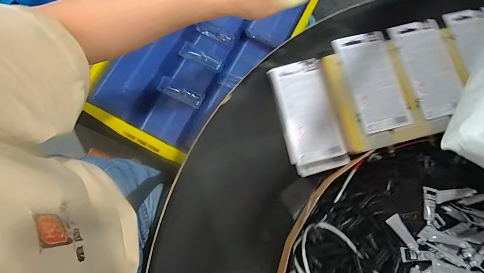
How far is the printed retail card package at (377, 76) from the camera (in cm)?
44.1
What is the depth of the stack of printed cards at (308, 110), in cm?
44.9
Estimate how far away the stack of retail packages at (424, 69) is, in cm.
45.0
